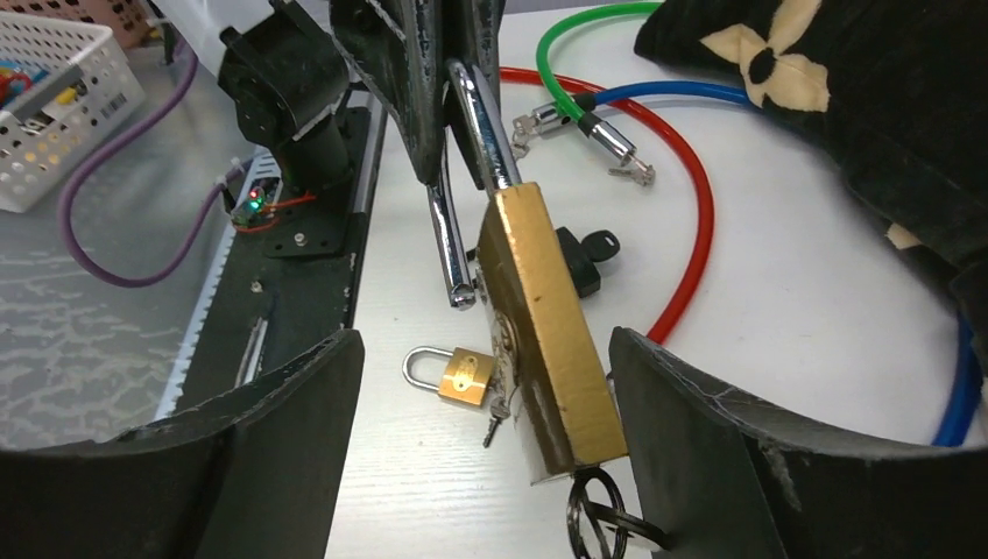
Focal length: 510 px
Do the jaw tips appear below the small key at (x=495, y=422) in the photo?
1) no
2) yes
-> 1
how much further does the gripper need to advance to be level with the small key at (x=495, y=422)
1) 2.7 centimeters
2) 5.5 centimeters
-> 2
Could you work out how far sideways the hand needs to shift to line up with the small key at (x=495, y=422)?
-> Right 0.4 centimeters
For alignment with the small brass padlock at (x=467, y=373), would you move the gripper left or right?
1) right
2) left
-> 2
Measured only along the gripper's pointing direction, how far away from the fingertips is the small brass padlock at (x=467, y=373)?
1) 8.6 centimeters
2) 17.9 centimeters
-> 1
